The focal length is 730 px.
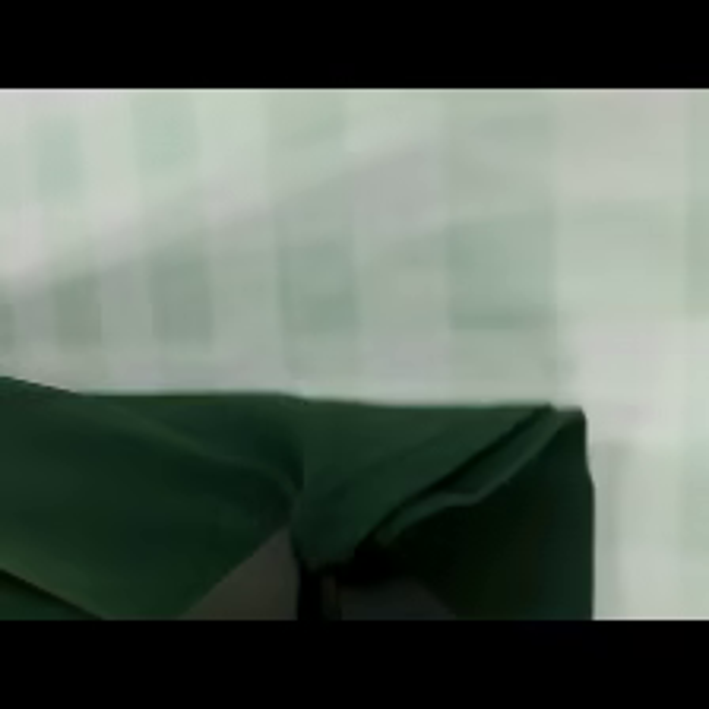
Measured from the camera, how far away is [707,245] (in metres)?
0.218

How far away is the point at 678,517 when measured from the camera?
0.785 ft

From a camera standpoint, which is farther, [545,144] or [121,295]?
[121,295]

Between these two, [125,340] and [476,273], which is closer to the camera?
[476,273]

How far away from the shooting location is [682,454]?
235mm

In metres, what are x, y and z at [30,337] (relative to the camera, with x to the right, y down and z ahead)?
(-0.160, -0.033, 0.417)

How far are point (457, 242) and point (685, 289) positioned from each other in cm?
7.7

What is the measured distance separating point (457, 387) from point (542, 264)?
55 mm

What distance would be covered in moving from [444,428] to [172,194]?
0.169 m

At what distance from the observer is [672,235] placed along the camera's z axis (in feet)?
0.731

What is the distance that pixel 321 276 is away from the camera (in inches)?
11.79

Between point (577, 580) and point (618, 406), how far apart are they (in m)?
0.063

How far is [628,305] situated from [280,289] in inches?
5.52

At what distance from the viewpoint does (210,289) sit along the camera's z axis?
335 millimetres

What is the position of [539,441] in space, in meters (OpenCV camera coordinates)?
(0.080, 0.016, 0.250)

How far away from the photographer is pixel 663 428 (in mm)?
236

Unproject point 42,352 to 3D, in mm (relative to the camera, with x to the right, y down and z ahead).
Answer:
(-151, -23, 413)

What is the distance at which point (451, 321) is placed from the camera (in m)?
0.271

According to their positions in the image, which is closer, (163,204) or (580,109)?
(580,109)

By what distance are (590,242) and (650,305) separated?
2.8cm

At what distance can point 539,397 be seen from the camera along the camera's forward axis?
25.7 cm
